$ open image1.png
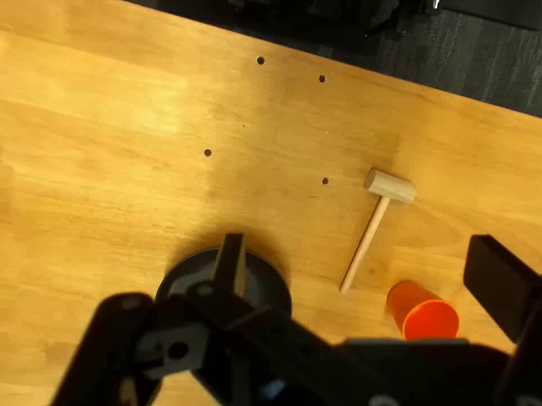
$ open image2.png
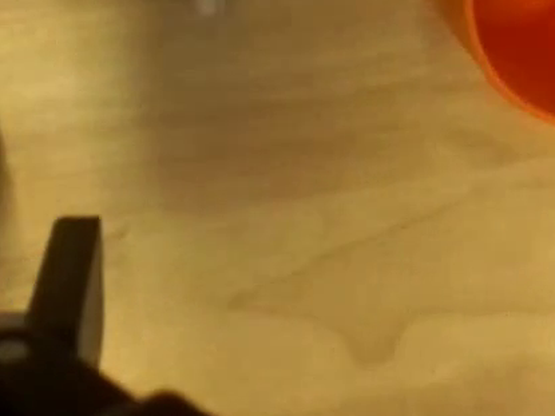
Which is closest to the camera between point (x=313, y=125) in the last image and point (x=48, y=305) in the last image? point (x=48, y=305) in the last image
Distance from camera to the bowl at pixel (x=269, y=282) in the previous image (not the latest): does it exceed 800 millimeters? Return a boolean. false
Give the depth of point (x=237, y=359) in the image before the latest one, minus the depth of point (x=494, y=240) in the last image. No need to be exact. -272 millimeters
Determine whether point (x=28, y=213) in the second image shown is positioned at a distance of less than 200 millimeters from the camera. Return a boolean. false
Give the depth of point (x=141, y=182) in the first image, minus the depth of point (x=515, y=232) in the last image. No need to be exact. 172 millimeters
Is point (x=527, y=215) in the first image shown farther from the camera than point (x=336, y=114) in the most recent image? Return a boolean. true
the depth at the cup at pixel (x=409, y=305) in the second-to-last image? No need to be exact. 546 millimeters
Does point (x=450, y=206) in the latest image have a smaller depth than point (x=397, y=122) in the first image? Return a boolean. true
